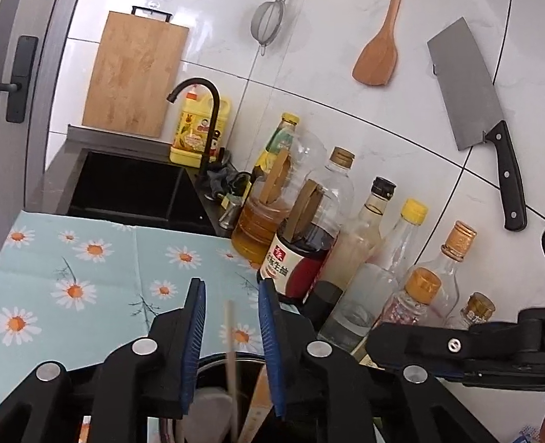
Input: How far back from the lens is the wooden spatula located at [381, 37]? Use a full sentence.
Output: From the lens, the wooden spatula located at [381, 37] is about 46.8 centimeters away.
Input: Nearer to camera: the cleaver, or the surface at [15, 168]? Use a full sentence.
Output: Looking at the cleaver and the surface at [15, 168], the camera sits closer to the cleaver.
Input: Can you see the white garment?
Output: no
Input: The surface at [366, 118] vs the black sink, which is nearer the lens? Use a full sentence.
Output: Of the black sink and the surface at [366, 118], the one nearer the lens is the surface at [366, 118].
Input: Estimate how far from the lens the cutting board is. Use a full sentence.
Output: Looking through the camera, the cutting board is about 79.4 centimeters away.
